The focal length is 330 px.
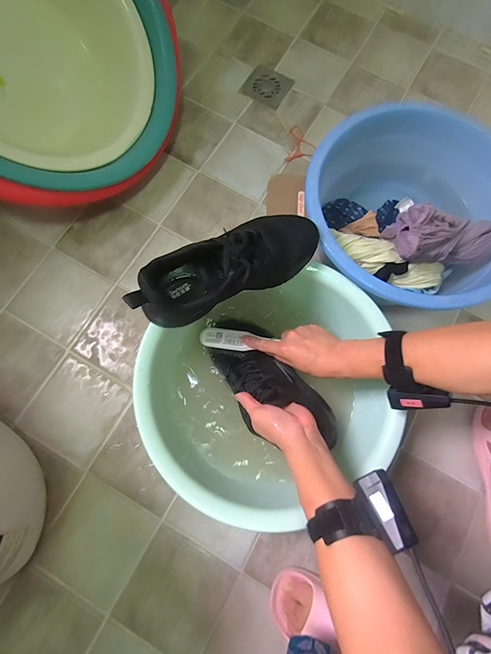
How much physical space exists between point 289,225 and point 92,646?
2.296 feet

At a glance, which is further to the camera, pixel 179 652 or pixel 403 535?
pixel 179 652

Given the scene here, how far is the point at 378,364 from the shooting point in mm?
400

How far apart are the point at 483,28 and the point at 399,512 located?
3.903 feet

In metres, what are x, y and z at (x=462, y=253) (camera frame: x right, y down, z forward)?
(0.348, -0.118, 0.527)

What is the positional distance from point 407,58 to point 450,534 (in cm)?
103.8

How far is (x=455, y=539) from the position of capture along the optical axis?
1.786ft

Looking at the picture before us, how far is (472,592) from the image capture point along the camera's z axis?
0.525 meters

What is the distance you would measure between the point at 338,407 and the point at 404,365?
0.220 m

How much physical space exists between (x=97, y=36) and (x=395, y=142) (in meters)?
0.593

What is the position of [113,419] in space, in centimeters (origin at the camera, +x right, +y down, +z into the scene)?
(-23.8, 16.6, 59.0)

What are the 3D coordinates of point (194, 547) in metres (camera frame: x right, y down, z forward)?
(-0.083, 0.362, 0.537)

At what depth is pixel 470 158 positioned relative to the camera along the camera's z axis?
1.874 feet

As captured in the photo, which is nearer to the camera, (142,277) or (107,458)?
(142,277)

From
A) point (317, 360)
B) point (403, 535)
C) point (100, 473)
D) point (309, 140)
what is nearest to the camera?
point (403, 535)

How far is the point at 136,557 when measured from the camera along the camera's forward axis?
0.536 m

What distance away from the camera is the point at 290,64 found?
78.4 cm

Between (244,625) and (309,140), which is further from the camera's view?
(309,140)

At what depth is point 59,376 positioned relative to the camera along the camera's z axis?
597 millimetres

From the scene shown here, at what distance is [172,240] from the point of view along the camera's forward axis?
660 millimetres

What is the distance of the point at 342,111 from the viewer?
0.758 meters

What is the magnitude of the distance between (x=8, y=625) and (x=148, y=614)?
8.56 inches

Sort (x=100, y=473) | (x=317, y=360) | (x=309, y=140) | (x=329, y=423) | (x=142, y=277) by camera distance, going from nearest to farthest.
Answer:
(x=142, y=277) → (x=317, y=360) → (x=329, y=423) → (x=100, y=473) → (x=309, y=140)
